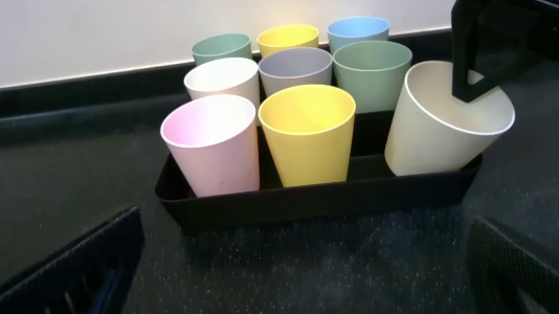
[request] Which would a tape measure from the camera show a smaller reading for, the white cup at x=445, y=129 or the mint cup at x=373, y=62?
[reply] The white cup.
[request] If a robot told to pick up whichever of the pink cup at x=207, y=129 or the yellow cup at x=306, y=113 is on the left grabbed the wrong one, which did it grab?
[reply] The yellow cup.
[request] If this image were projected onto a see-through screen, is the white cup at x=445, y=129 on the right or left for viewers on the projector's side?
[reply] Right.
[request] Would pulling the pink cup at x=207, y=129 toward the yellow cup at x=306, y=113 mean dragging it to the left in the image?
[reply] No.
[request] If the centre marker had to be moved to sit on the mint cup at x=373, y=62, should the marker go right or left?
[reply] Right.
